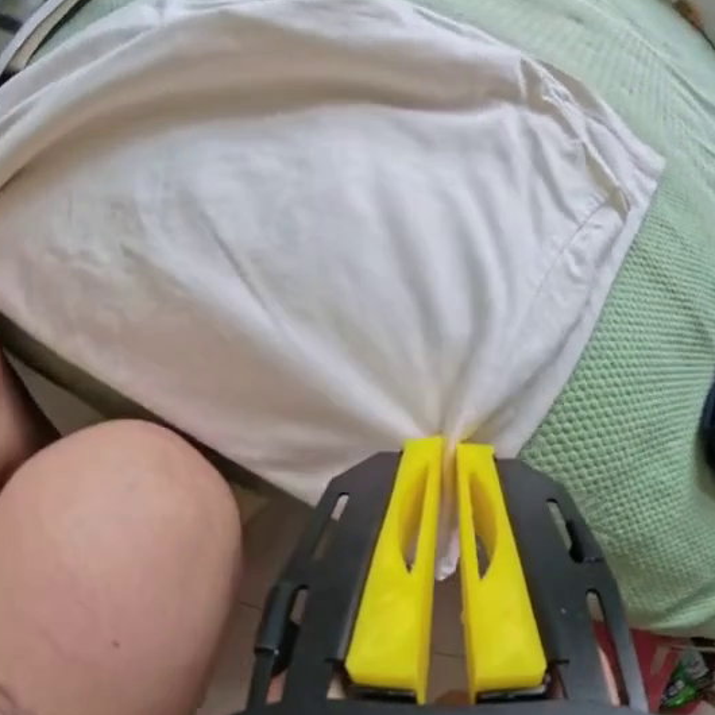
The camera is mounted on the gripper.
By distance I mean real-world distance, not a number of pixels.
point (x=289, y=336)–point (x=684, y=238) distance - 31.1 centimeters
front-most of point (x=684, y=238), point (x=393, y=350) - point (x=393, y=350)
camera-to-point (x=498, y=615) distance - 5.5 centimeters
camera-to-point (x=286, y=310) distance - 16.8 centimeters
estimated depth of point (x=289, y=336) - 16.5 centimeters
